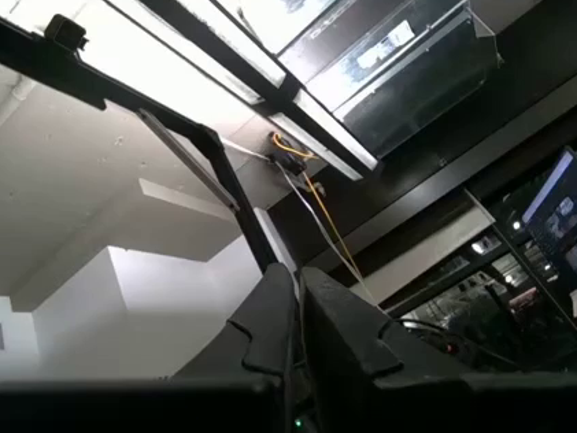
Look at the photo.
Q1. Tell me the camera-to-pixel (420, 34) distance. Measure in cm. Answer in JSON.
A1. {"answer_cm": 267}

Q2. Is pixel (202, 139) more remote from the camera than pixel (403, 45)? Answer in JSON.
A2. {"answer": false}

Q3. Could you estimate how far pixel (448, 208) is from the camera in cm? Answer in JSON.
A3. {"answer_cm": 348}

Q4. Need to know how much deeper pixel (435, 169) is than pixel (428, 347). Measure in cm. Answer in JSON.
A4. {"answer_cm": 340}

